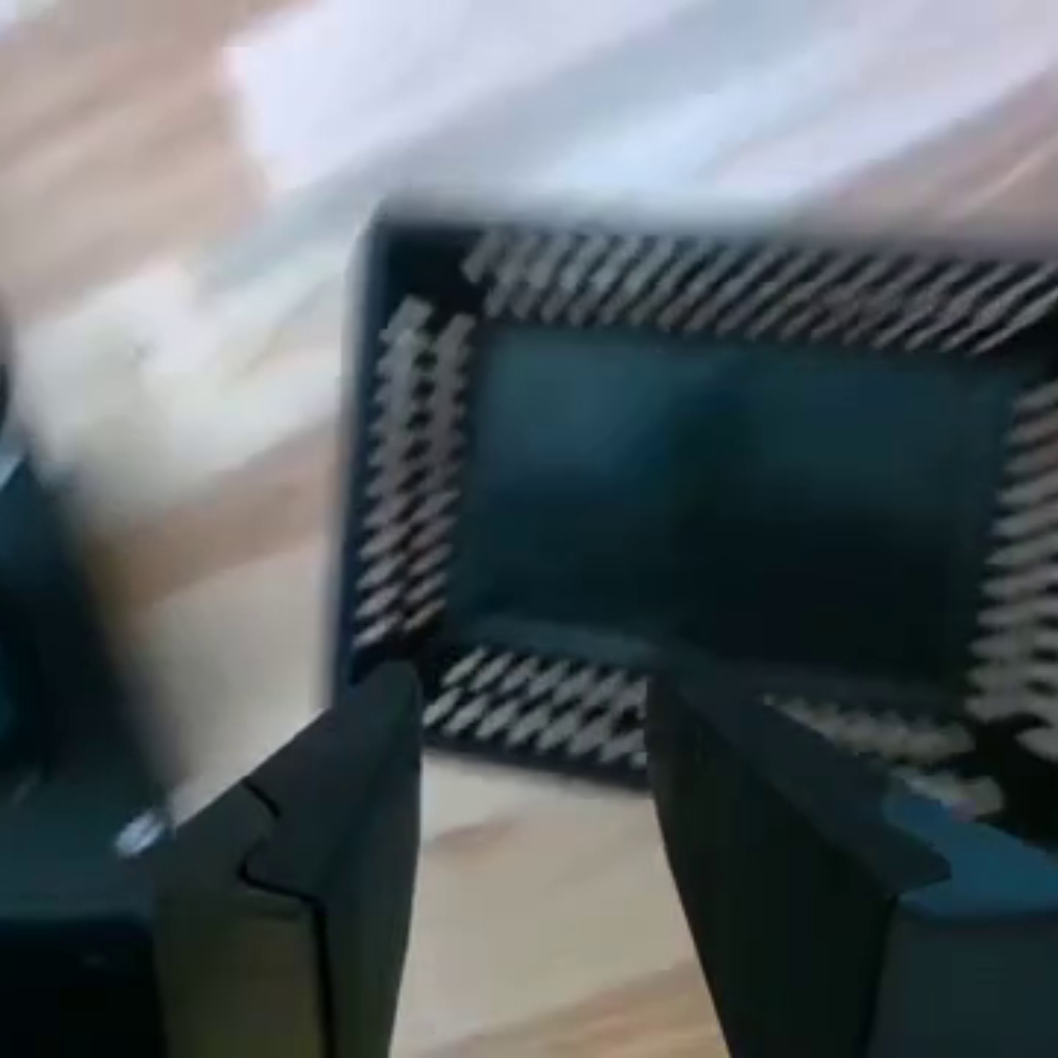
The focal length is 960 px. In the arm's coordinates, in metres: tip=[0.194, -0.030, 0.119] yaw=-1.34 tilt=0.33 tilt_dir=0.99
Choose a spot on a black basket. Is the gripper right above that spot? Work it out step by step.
Black basket: at (759, 515)
Where the gripper would land: (609, 554)
Error right in the image ≈ 0.036 m
Error up in the image ≈ 0.010 m
Image right, in the arm's axes = (cos(yaw), sin(yaw)) = (cos(-1.34), sin(-1.34)) = (0.229, -0.973)
Image up, in the arm's axes = (-sin(yaw), cos(yaw)) = (0.973, 0.229)
Move = error right × image right + error up × image up = 0.036 × (0.229, -0.973) + 0.010 × (0.973, 0.229) = (0.018, -0.033) m
Goal = tip + move = (0.194, -0.030) + (0.018, -0.033) = (0.212, -0.063) m
Length of the move = √(0.018² + (-0.033)²) = 0.038 m
Lined up (within 0.02 m)? 0.038 ≥ 0.02, so no
